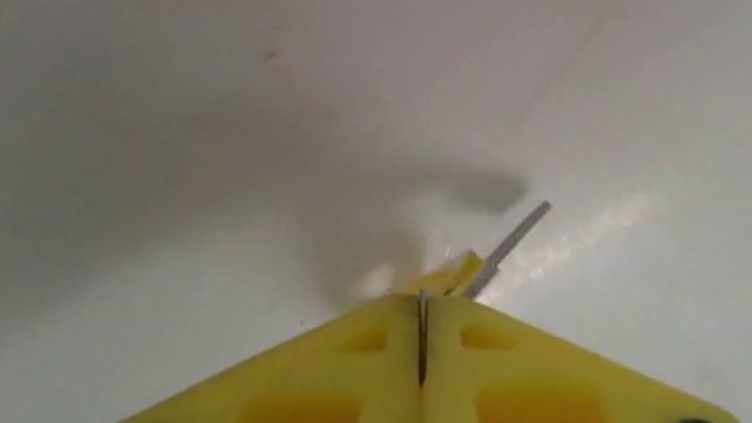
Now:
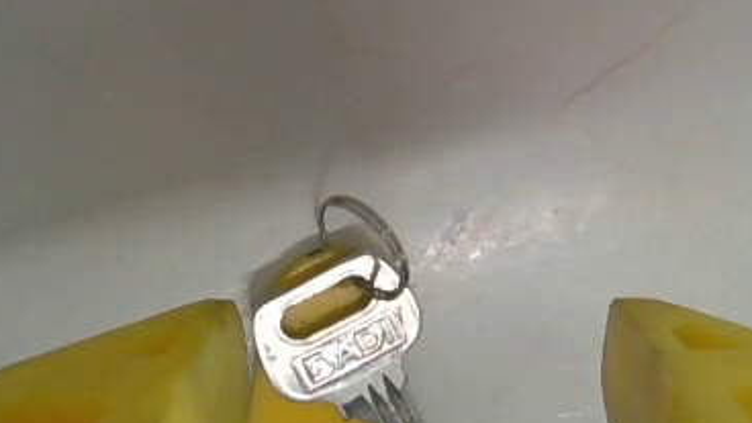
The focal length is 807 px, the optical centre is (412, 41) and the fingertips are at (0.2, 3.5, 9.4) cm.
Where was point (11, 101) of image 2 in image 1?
[32, 219]
